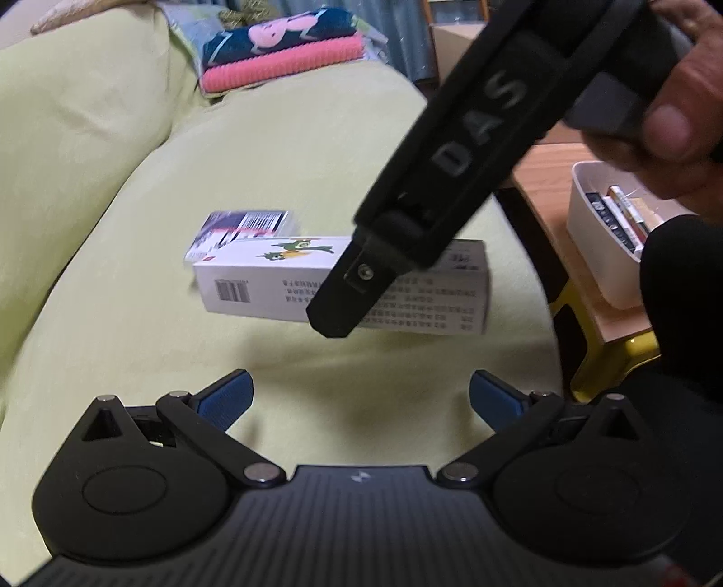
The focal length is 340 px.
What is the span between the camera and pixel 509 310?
0.629 ft

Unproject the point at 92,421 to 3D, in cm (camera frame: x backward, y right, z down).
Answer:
(-6.7, -7.5, 3.6)

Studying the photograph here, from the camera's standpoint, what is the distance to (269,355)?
204mm

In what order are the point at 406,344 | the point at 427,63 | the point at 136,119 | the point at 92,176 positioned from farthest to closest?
the point at 427,63 → the point at 136,119 → the point at 92,176 → the point at 406,344

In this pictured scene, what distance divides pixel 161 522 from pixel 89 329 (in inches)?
13.33

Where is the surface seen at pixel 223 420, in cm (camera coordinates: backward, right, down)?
(-11.4, -5.2, 4.9)

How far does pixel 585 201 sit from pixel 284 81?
742mm

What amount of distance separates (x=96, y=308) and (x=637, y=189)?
86.1cm

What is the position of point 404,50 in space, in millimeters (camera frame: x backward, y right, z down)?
(-1501, 244, -1323)

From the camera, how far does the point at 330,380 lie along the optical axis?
18.4cm

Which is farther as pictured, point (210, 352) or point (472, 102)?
point (210, 352)

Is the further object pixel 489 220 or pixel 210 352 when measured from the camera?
pixel 489 220

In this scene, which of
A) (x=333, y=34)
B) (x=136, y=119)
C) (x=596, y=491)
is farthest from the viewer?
(x=333, y=34)

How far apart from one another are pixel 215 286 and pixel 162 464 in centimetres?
10.4

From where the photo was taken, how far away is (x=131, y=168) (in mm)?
535

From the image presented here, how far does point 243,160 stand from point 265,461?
1.374ft

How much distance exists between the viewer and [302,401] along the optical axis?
178 millimetres

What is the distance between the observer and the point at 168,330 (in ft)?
0.781

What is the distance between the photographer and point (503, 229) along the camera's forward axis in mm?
242

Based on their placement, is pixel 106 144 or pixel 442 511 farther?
pixel 106 144

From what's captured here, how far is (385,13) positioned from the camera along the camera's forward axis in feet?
4.381

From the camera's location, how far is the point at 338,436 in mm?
160

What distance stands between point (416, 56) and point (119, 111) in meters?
1.620
